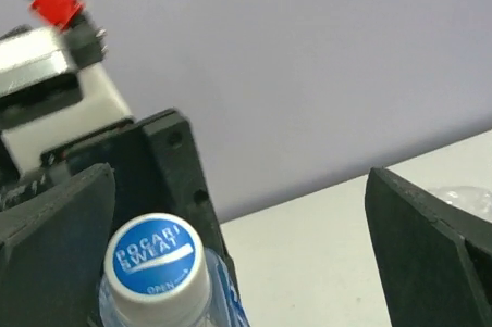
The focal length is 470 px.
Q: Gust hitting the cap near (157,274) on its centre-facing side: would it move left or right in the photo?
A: Left
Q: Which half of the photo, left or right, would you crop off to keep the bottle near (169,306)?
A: Right
